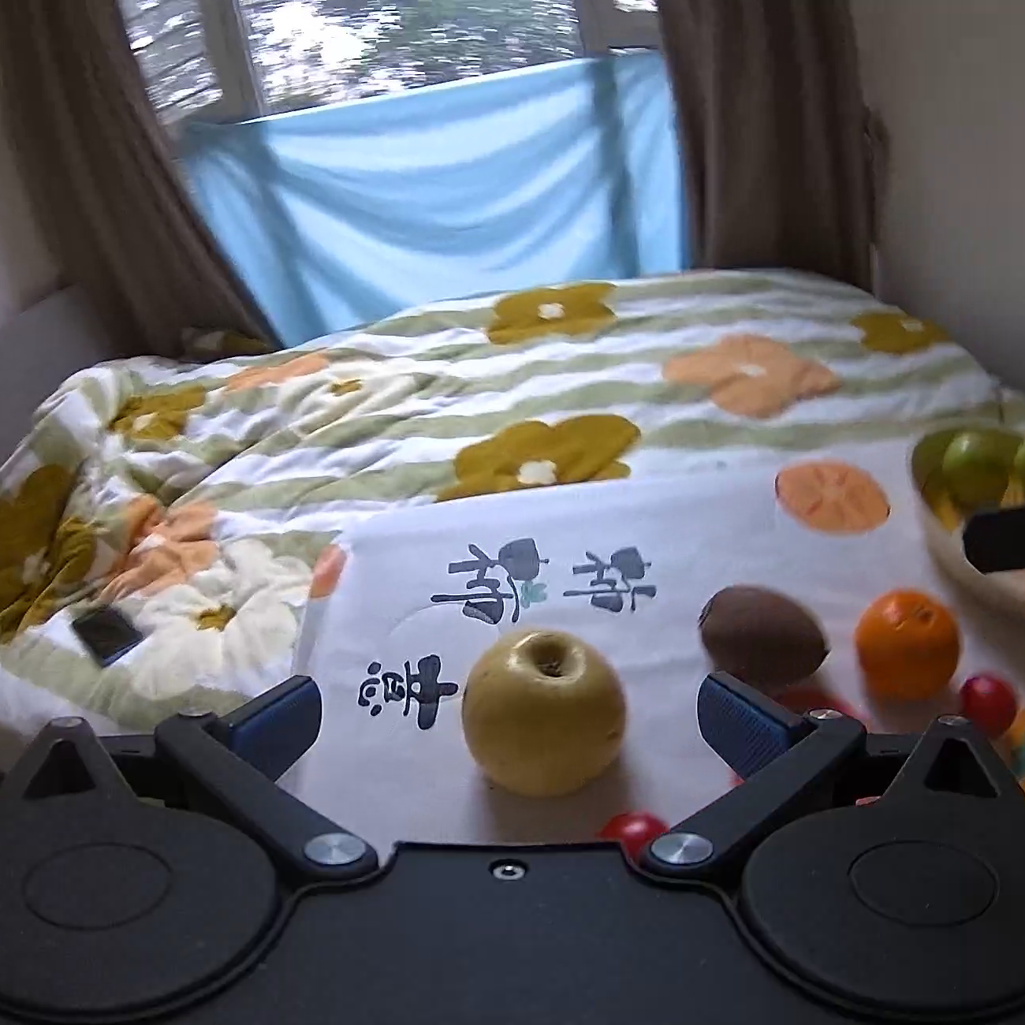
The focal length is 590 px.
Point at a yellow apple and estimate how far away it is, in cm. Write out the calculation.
Pixel: (545, 714)
Edge pixels: (461, 713), (626, 713)
Apparent size = 626 − 461 = 165 px
Real size ≈ 7.0 cm
Depth = focal length × real size ÷ apparent size = 590 × 7.0 ÷ 165 = 25.0 cm
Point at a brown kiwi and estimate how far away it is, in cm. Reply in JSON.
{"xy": [763, 635], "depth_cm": 26.3}
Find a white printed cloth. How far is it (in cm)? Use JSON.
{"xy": [629, 545], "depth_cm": 36.8}
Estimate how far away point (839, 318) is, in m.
0.99
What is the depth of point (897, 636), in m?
0.23
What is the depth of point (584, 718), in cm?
23.1
